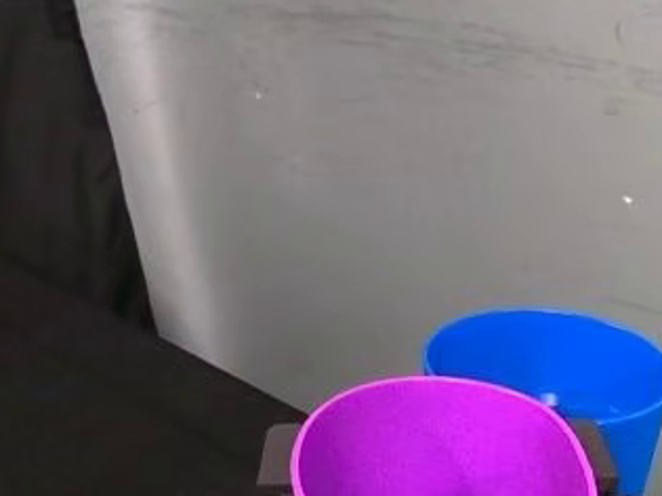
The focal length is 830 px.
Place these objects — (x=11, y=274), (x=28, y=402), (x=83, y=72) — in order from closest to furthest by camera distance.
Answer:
(x=28, y=402), (x=11, y=274), (x=83, y=72)

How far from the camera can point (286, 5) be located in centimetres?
77.8

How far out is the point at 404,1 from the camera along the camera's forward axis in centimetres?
68.2

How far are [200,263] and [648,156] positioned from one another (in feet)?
2.042

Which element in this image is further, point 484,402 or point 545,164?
point 545,164

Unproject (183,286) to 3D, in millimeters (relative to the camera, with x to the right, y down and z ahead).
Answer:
(-190, 49, 1094)

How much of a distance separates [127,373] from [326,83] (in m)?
0.359

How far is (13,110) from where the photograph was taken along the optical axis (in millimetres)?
876

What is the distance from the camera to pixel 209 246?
1.032 meters

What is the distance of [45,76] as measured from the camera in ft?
2.879

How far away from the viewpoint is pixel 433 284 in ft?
2.601

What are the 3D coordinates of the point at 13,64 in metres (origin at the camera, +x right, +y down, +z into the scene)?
(-0.329, -0.192, 0.862)

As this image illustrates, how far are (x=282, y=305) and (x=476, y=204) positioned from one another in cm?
33.4

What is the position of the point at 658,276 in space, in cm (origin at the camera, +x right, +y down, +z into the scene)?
(25.2, 2.2, 62.5)

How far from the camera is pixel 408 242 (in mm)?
793

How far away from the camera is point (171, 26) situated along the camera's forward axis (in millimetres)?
908

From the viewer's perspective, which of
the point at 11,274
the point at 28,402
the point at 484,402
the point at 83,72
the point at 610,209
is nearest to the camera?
the point at 484,402

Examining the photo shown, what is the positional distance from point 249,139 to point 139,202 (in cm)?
21.7

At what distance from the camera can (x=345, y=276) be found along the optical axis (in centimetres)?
87.6

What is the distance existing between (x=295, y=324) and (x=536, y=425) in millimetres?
827

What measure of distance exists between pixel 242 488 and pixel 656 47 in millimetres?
395

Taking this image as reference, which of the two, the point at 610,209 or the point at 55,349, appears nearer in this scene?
the point at 55,349

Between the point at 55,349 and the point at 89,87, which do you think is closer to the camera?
the point at 55,349
